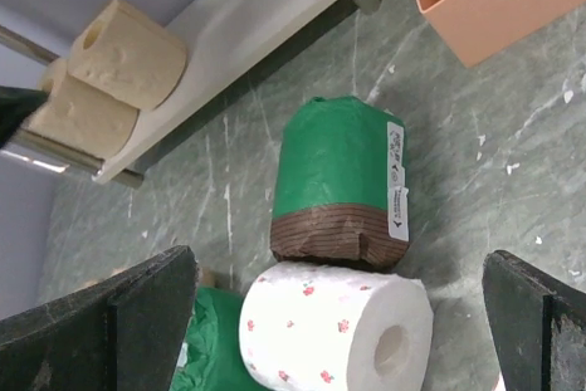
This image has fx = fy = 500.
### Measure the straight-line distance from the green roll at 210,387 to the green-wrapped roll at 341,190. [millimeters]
183

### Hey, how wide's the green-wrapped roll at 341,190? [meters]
0.11

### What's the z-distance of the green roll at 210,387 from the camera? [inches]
15

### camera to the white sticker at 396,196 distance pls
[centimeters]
40

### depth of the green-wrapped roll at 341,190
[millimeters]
384

